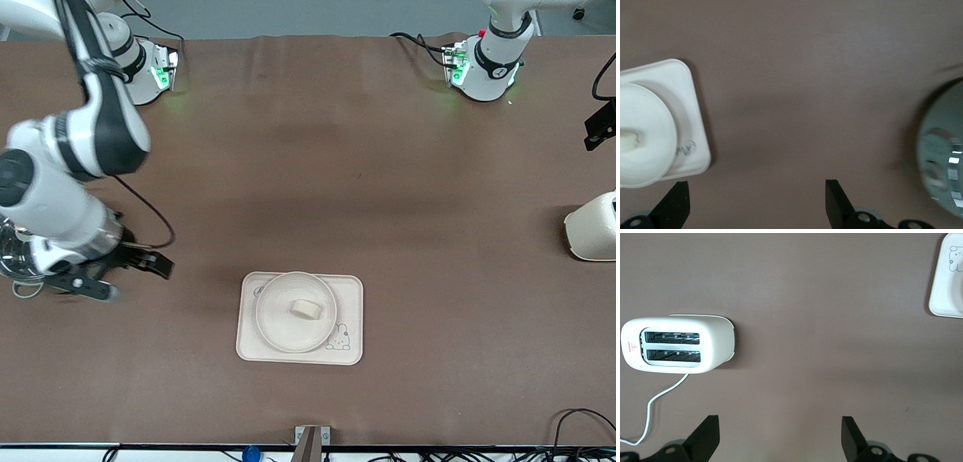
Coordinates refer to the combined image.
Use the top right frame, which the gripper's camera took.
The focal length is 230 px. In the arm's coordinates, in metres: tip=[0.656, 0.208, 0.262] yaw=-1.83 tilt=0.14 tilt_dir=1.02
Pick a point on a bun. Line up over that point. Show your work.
Bun: pixel (620, 139)
Going straight down, the gripper lands at: (784, 122)
Error right in the picture ≈ -0.298 m
Error up in the picture ≈ -0.030 m
Picture right, in the arm's axes = (cos(yaw), sin(yaw)) = (cos(-1.83), sin(-1.83)) = (-0.256, -0.967)
Picture up, in the arm's axes = (-sin(yaw), cos(yaw)) = (0.967, -0.256)
Move = error right * picture right + error up * picture up = -0.298 * (-0.256, -0.967) + (-0.030) * (0.967, -0.256) = (0.047, 0.296) m
Target = tip + move = (0.656, 0.208) + (0.047, 0.296) = (0.703, 0.504) m
Distance to move = sqrt(0.047^2 + 0.296^2) = 0.300 m
Lined up before moving (within 0.02 m)? 0.300 >= 0.02, so no
